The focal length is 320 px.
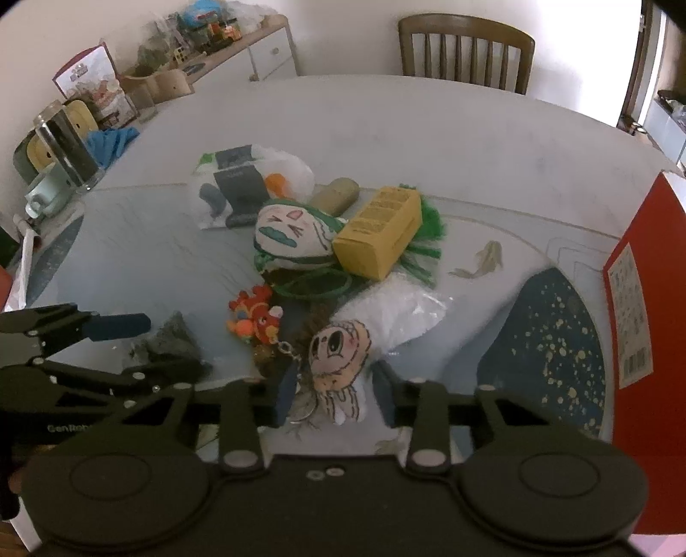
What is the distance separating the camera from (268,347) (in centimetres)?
19.4

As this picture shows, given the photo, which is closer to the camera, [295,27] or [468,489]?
[468,489]

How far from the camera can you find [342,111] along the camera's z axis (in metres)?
0.38

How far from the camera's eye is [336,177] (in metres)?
0.30

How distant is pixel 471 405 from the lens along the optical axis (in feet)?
0.27

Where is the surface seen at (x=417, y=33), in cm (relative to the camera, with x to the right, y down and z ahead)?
(27.2, -86.1, 77.7)

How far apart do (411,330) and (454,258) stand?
80mm

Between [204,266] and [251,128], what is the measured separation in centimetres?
24.0

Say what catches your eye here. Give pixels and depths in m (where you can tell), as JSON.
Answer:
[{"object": "jar", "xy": [67, 149]}, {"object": "face plush keychain", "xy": [338, 346], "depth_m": 0.154}]

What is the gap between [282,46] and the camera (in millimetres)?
874

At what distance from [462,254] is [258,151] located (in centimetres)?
18.7

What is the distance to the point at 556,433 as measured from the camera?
56 mm

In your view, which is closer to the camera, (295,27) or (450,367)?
(450,367)

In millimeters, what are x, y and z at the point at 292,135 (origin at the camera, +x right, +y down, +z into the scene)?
(-53, -195, 359)

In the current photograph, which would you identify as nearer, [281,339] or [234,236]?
[281,339]

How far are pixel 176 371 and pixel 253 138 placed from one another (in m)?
0.32

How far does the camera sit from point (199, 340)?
223 mm

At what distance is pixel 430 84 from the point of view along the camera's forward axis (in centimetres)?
39.8
